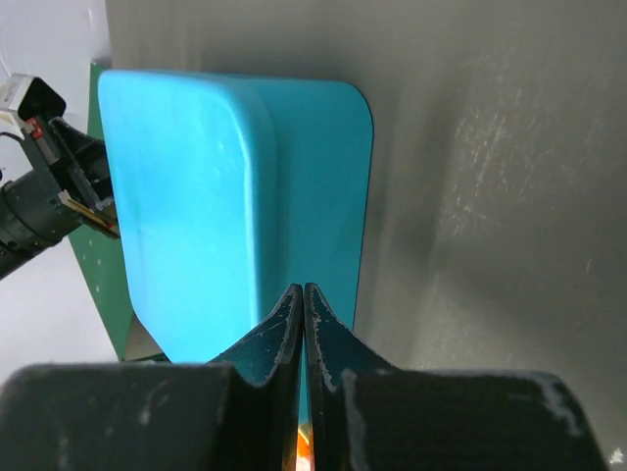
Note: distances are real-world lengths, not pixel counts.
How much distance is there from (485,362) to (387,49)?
125mm

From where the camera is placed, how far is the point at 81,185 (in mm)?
294

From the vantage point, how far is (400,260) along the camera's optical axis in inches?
6.55

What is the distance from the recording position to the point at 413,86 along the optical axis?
14.2cm

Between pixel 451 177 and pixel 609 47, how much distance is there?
0.056 meters

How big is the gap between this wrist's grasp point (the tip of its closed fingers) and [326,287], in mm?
27

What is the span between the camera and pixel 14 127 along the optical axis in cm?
32.2

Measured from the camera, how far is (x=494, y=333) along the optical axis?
0.452 ft

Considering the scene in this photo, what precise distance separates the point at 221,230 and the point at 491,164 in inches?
4.06

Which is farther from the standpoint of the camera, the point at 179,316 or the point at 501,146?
the point at 179,316

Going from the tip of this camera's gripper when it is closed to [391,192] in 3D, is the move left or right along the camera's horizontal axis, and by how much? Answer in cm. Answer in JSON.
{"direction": "right", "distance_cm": 3.7}

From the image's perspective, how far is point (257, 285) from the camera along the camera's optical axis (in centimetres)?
15.1

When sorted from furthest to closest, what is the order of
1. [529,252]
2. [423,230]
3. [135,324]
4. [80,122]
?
1. [80,122]
2. [135,324]
3. [423,230]
4. [529,252]

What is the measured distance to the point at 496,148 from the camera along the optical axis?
0.123m

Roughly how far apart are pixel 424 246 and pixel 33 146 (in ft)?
1.003

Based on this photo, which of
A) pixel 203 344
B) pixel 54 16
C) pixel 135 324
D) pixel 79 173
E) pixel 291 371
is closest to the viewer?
pixel 291 371

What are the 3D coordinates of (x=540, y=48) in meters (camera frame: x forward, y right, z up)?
(0.107, 0.064, 0.053)

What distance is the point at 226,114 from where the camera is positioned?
5.21 inches

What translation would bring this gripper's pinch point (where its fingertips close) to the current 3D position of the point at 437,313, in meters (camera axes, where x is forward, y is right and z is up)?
(0.007, 0.054, -0.010)

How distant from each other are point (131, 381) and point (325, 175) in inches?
5.03

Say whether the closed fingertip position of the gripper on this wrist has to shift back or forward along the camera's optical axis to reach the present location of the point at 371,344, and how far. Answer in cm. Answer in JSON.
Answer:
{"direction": "forward", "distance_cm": 4.5}

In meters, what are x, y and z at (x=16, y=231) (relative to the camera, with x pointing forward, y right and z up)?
(0.293, -0.230, 0.006)

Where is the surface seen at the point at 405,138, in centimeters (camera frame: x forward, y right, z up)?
(15.0, 3.6, 3.9)

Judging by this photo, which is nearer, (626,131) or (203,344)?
(626,131)

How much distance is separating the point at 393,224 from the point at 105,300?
0.425 meters

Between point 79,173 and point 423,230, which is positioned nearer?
point 423,230

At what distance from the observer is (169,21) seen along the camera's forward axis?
0.309 m
